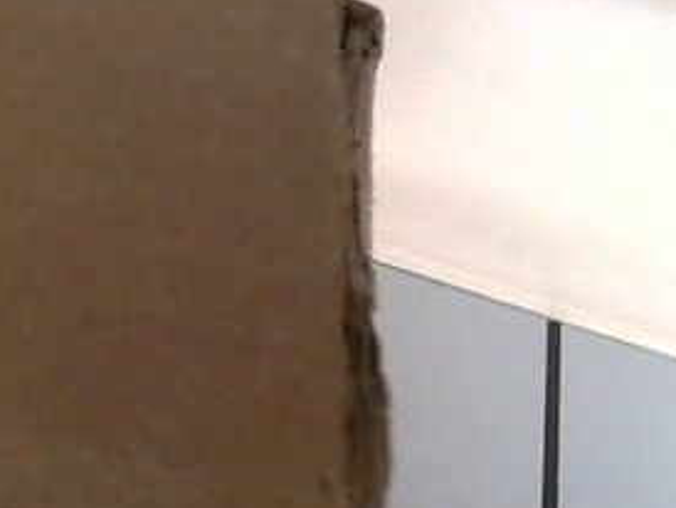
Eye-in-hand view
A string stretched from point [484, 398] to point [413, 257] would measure 4.4 centimeters.
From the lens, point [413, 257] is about 27.4 centimeters away.
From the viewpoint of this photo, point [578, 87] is 23.4 centimeters away.
